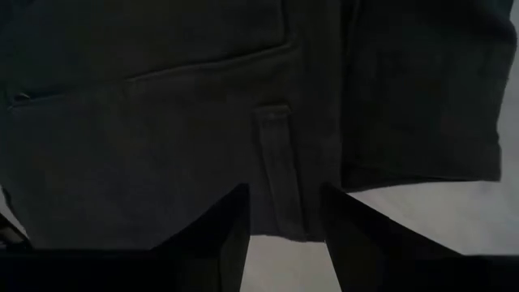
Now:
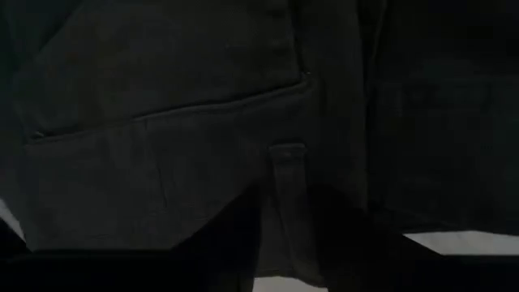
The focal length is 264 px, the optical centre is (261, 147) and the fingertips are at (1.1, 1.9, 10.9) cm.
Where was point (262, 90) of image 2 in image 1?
[251, 50]
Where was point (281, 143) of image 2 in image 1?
[266, 104]
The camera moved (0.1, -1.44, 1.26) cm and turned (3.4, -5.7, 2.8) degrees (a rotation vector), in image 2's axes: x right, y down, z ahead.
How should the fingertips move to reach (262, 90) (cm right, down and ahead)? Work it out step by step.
Same point in image 1: (251, 50)
Lens distortion: small
Without the rotation = (251, 50) rotated by (-3.4, 5.7, -2.8) degrees = (273, 67)
Disparity in y = 67 − 90 = -23 px
Pixels from centre = 67 − 147 = -80 px
Depth = (focal length × move down − pixels from centre × move ahead) ÷ disparity = (264 × (-1.44) − (-80) × 1.26) ÷ (-23) = (-380.16 − (-100.8)) ÷ (-23) = -279.36 ÷ (-23) = 12.1 cm
Right of the camera = (x − centre x) × depth ÷ focal length = (262 − 261) × 12.1 ÷ 264 = 0.0 cm
Down from the camera = (y − centre y) × depth ÷ focal length = (90 − 147) × 12.1 ÷ 264 = -2.6 cm
From the fingertips = (right, down, depth) − fingertips = (0.0, -2.6, 12.1) − (1.1, 1.9, 10.9) = (-1.1, -4.5, 1.2) cm
Would closing now pinch that exact spot? no
